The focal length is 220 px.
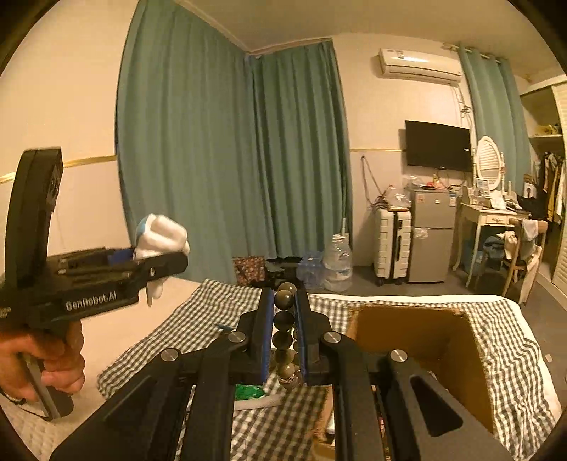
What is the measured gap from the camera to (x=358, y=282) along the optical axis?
1820 mm

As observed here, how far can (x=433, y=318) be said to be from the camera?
0.310 m

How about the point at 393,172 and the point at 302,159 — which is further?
the point at 302,159

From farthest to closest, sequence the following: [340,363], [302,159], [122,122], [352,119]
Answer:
[302,159] > [352,119] > [122,122] > [340,363]

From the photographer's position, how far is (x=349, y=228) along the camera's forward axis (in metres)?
2.097

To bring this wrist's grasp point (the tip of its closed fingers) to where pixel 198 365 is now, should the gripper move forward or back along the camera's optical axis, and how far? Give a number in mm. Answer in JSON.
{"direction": "back", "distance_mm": 62}

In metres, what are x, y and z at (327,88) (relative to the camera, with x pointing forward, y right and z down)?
(1.772, 0.442, -1.473)

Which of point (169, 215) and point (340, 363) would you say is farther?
point (169, 215)

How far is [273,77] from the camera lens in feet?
6.196

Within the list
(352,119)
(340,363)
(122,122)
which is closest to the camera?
(340,363)

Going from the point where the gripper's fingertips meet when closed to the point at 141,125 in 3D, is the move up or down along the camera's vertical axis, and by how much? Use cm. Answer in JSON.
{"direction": "up", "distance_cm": 61.6}

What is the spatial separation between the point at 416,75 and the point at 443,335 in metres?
2.248

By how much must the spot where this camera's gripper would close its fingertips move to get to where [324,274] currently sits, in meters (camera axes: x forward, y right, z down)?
(1.618, 0.339, 0.258)

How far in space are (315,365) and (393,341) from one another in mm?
387

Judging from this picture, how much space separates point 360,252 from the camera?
211.1 cm

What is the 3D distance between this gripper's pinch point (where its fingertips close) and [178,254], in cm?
9.5

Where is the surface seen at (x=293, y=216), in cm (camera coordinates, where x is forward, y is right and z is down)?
(228.8, 11.2, -22.1)

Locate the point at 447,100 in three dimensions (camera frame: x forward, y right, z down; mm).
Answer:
(1358, 1613, -1341)

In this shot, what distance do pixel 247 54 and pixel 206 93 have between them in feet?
3.675

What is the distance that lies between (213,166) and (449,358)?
160.8cm

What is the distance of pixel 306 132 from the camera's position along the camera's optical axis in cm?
199.6

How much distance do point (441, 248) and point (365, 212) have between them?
31.84 inches

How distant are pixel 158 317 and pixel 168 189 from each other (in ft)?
2.531

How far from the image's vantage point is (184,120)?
1145 mm

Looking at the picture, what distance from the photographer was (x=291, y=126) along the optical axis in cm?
201.8

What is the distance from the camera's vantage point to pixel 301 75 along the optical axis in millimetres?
1815

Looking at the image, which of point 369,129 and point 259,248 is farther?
point 259,248
